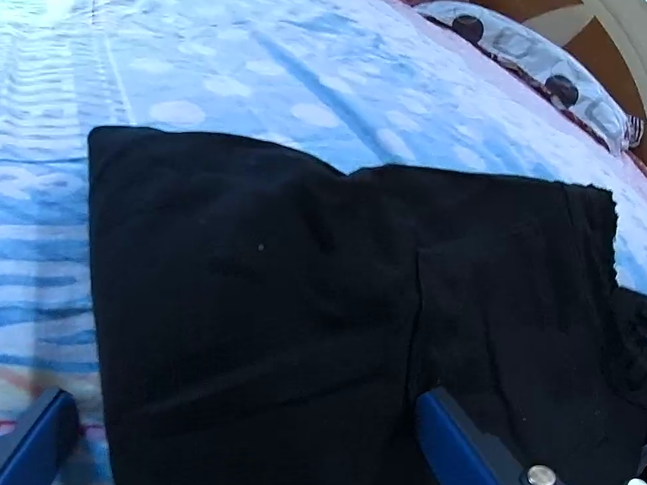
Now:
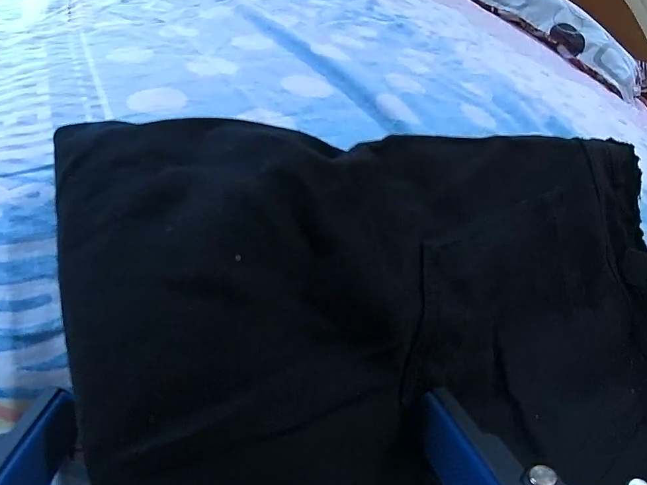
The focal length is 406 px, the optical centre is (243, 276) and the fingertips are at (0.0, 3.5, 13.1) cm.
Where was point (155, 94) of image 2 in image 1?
[176, 106]
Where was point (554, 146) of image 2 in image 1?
[536, 186]
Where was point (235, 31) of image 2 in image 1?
[250, 55]
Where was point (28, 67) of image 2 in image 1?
[53, 63]
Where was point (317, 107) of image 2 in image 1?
[322, 136]
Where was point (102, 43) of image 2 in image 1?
[125, 50]
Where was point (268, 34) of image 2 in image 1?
[280, 61]
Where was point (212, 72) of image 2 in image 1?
[228, 92]
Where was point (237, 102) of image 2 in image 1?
[251, 123]
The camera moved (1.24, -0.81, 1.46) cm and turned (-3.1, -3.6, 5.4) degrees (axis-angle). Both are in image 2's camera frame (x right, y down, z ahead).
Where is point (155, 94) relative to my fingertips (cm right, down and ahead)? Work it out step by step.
Same point in image 1: (176, 106)
Lens distortion: noticeable, but triangulation still works here
Without the rotation = (176, 106) rotated by (3.1, 3.6, -5.4) degrees = (184, 87)
Shift in x = 184 - 155 = 29 px
Pixels from centre = 184 - 243 = -59 px
Depth = (focal length × move right - pixels from centre × move ahead) / shift = (406 × 1.24 - (-59) × 1.46) / 29 = (503.44 - (-86.14)) / 29 = 589.58 / 29 = 20.3 cm
Right of the camera ≈ -4.8 cm
Down from the camera ≈ -10.0 cm
From the fingertips = (right, down, depth) - fingertips = (-4.8, -10.0, 20.3) - (0.0, 3.5, 13.1) = (-4.8, -13.5, 7.2) cm
If I closed now, would that point be between the fingertips? no
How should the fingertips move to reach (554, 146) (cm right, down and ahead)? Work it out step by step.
Same point in image 1: (536, 186)
Lens distortion: too large to triangulate
Depth by eye ≈ 13.9 cm
Right of the camera ≈ 14.3 cm
Down from the camera ≈ -6.0 cm
From the fingertips = (right, down, depth) - fingertips = (14.3, -6.0, 13.9) - (0.0, 3.5, 13.1) = (14.3, -9.5, 0.8) cm
If I closed now, would that point be between the fingertips? no
